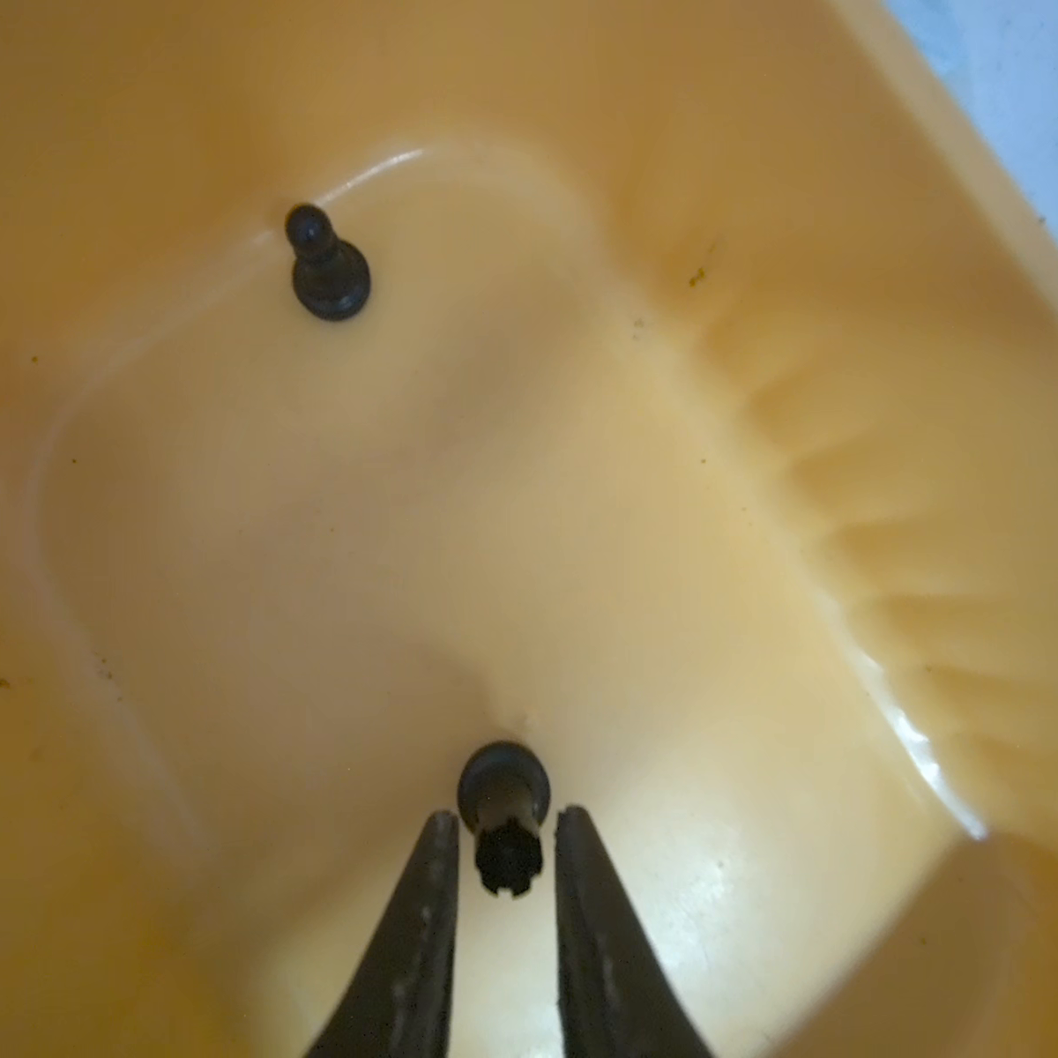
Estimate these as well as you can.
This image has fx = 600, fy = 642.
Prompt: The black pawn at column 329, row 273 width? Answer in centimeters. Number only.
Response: 1.4

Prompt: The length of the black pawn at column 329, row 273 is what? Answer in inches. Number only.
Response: 0.9

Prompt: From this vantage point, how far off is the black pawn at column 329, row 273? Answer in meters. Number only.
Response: 0.119

